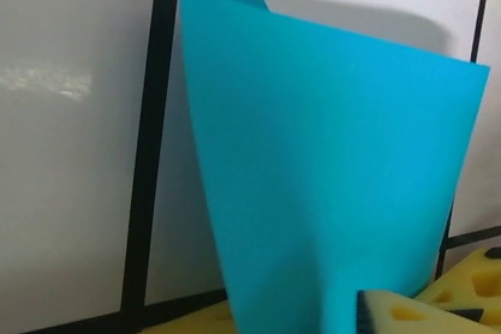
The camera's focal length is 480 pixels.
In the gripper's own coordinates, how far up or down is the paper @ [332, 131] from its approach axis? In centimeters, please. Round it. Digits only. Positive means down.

-3

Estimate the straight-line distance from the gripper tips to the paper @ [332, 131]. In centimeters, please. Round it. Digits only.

4

